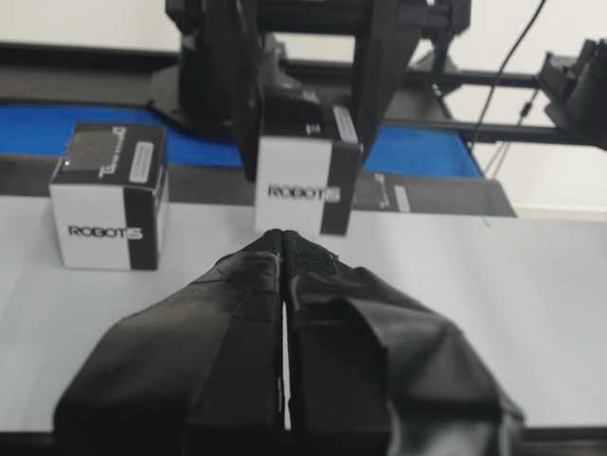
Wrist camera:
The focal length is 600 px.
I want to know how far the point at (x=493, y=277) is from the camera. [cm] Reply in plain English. The depth of the point at (x=493, y=277) is 32.4 cm.
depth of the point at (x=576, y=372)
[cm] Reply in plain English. In this image, the depth of the point at (x=576, y=372) is roughly 27.7 cm.
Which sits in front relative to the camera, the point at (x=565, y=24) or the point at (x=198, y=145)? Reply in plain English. For the point at (x=565, y=24) versus the point at (x=198, y=145), closer to the camera is the point at (x=198, y=145).
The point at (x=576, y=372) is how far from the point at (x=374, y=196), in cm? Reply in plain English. Between the point at (x=374, y=196) and the point at (x=576, y=372), the distance is 16.5 cm.
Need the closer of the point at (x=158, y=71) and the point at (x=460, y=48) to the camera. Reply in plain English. Depth-wise, of the point at (x=158, y=71) and the point at (x=460, y=48), the nearer is the point at (x=158, y=71).
